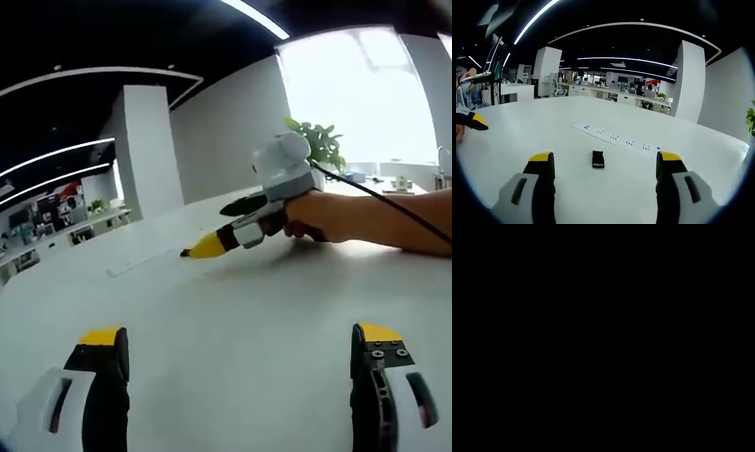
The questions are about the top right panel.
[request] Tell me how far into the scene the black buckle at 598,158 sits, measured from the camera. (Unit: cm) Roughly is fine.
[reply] About 16 centimeters
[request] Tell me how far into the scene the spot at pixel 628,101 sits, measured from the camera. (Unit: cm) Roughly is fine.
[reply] About 197 centimeters
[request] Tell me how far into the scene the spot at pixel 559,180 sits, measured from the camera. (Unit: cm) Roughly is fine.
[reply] About 10 centimeters
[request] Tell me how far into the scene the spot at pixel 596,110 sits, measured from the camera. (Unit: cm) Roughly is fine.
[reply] About 48 centimeters
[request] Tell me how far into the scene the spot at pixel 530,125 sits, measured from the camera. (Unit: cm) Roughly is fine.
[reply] About 22 centimeters
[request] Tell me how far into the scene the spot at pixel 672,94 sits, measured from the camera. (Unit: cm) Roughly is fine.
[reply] About 416 centimeters
